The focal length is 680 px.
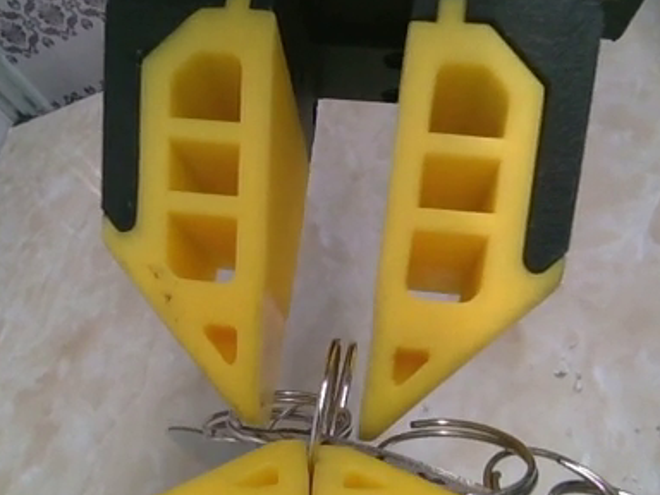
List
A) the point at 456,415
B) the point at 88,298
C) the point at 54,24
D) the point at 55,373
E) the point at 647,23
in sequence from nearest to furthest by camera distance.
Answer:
the point at 456,415
the point at 647,23
the point at 55,373
the point at 88,298
the point at 54,24

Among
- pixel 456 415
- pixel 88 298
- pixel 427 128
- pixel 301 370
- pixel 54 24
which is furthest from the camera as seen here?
pixel 54 24

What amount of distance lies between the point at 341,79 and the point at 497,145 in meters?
0.06

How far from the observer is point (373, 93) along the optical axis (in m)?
0.15

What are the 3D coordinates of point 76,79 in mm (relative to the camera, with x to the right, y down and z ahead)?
(-317, -209, 828)

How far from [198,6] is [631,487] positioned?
0.905 feet

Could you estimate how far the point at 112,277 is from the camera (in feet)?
1.74

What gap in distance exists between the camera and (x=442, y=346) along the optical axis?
98 millimetres

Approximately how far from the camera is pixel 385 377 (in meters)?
0.10

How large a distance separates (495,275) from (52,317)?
1.655 ft

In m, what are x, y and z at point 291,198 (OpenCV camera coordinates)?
(-0.007, -0.009, 0.120)

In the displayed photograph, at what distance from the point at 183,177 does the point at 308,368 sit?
302mm

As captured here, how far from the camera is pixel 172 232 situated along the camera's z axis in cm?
10.4

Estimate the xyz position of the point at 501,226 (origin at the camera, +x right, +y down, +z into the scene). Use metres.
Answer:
(0.024, -0.003, 0.095)

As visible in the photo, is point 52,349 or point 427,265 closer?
point 427,265

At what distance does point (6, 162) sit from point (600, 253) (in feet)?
2.10

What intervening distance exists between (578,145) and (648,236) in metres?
0.29

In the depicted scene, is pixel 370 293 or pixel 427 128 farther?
pixel 370 293

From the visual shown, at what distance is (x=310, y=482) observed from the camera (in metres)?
0.08

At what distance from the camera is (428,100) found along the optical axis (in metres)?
0.10

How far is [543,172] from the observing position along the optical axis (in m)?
0.09

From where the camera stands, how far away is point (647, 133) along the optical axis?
39.3 cm

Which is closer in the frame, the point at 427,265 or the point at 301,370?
the point at 427,265
